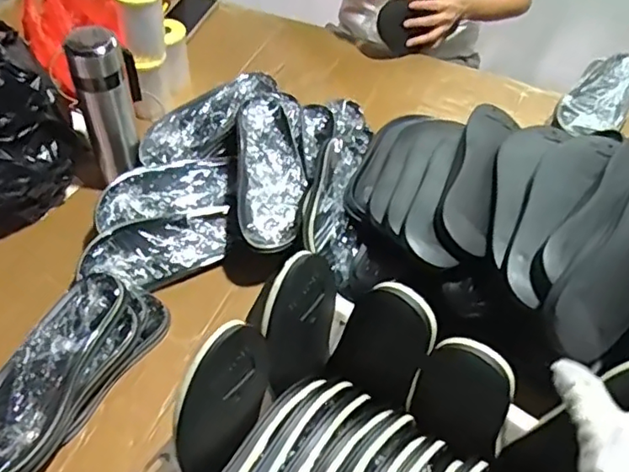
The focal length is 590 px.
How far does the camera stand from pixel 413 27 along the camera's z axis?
1099 mm

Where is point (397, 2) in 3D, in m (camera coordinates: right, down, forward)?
(0.148, -0.416, 1.067)

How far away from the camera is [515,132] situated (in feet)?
2.511

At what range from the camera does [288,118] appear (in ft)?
2.709

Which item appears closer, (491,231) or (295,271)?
(295,271)

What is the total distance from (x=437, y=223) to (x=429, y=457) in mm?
266

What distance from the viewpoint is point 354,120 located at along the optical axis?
0.899 meters

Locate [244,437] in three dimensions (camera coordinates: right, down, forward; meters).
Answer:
(-0.057, 0.164, 0.479)

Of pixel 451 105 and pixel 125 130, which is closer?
pixel 125 130

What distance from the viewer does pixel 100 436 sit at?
641 mm

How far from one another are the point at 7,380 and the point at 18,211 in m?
0.297

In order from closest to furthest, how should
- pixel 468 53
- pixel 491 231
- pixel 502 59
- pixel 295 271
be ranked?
pixel 295 271
pixel 491 231
pixel 468 53
pixel 502 59

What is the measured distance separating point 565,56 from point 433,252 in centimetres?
166.1

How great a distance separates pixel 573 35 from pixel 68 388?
6.413ft

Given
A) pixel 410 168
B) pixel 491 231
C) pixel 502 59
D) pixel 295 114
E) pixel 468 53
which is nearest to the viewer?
pixel 491 231

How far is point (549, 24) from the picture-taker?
1.989 meters

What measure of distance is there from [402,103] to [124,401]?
0.670 meters

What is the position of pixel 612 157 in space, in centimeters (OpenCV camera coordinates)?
(33.1, -8.8, 68.3)

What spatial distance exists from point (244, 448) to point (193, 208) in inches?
15.76

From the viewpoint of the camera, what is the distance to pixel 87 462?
62.7 centimetres

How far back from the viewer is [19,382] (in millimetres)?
610

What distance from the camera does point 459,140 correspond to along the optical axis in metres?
0.764
